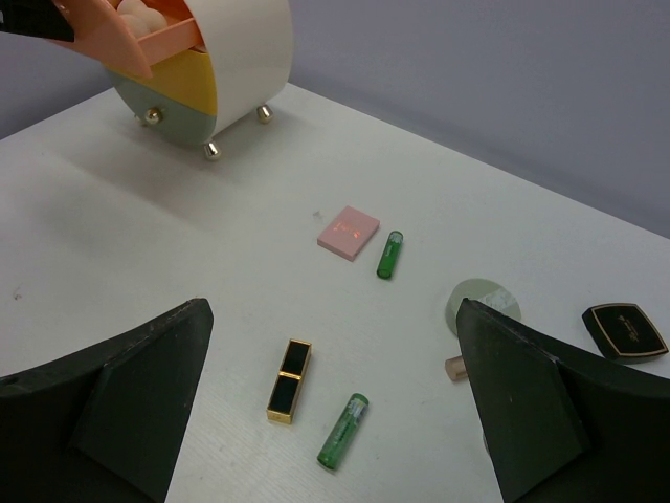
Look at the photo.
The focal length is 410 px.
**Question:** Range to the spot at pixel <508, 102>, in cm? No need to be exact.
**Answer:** 61 cm.

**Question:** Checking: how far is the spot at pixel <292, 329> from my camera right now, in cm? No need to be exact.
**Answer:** 44 cm.

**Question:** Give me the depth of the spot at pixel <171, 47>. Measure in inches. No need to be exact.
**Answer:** 17 in.

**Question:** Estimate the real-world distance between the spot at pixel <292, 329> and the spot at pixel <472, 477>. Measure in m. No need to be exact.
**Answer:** 0.22 m.

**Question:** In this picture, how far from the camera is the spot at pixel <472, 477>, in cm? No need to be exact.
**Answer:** 36 cm.

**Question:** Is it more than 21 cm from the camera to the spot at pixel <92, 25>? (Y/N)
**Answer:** Y.

